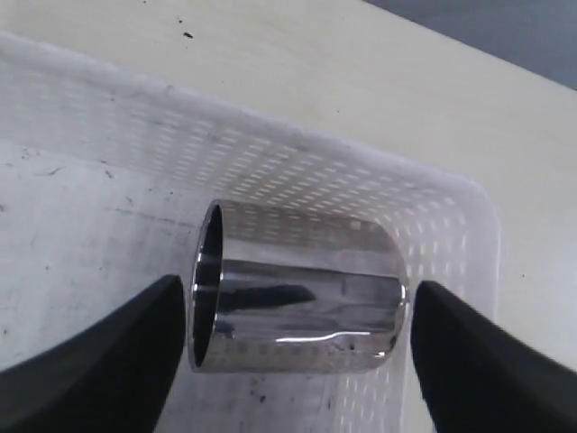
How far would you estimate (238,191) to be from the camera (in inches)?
8.29

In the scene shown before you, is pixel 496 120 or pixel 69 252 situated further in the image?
pixel 496 120

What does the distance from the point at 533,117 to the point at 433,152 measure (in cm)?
9.1

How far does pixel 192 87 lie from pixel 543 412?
200 mm

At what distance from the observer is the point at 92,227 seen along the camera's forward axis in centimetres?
19.4

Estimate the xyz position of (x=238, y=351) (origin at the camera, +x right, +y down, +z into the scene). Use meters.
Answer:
(-0.017, 0.053, 0.156)

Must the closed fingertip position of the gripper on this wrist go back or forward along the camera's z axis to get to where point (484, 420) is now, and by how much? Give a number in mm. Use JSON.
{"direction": "back", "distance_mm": 41}

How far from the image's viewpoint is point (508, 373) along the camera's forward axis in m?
0.074

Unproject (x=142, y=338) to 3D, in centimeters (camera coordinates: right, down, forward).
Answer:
(-2.9, 2.8, 8.9)

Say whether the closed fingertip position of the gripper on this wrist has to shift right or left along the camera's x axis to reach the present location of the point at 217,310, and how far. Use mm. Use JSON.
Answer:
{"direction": "left", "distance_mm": 25}

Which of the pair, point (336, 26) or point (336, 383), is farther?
point (336, 26)

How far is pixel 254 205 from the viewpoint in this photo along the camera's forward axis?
17.7 centimetres

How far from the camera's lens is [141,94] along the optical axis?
5.20 inches

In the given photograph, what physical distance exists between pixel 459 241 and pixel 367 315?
0.158 ft

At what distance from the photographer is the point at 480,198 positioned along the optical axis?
16.9 cm

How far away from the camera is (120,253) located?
0.645 ft

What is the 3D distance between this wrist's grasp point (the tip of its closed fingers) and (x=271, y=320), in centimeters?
3.7

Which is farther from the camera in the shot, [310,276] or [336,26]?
[336,26]

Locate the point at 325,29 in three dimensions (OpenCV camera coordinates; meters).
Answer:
(0.022, -0.098, 0.258)

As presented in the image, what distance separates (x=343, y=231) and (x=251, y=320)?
0.171 feet

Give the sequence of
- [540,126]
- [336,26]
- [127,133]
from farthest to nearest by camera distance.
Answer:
[540,126], [336,26], [127,133]

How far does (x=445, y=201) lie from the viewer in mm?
176

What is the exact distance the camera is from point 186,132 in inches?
6.03

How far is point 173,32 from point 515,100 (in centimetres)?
22.6

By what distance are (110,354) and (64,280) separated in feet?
0.419

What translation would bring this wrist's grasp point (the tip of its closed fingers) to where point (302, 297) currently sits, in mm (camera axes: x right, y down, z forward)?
(4, 2, 39)

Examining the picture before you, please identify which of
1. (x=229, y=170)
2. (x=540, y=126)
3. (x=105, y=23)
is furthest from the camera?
(x=540, y=126)
